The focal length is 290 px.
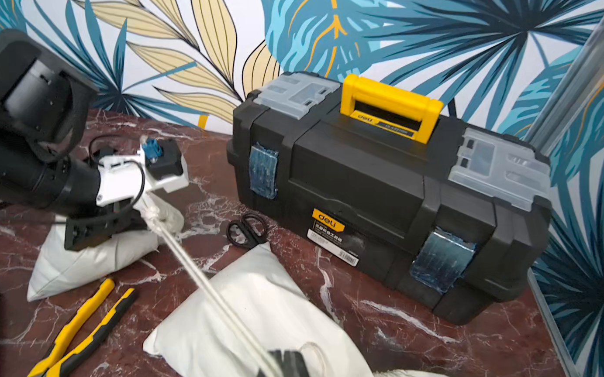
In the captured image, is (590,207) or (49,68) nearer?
(49,68)

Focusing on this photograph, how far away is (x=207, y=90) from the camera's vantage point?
0.655 m

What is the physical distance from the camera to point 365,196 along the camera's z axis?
14.74 inches

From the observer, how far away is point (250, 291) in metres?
0.331

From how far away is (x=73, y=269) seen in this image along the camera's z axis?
1.131ft

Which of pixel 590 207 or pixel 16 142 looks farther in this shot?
pixel 590 207

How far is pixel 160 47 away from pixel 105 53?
13.9 cm

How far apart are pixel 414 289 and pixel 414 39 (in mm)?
399

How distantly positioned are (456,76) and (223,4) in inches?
17.69

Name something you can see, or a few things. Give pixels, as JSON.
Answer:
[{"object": "white drawstring", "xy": [205, 286]}]

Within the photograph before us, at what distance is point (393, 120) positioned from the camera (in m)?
0.420

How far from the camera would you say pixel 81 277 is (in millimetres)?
359

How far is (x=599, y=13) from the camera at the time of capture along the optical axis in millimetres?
487

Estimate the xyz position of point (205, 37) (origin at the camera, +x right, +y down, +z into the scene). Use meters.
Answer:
(-0.197, -0.283, 0.589)

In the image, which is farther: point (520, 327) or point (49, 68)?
point (520, 327)

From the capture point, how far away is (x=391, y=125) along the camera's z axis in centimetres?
41.9

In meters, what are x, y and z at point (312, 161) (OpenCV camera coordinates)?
(0.012, -0.033, 0.390)

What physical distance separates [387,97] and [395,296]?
263 millimetres
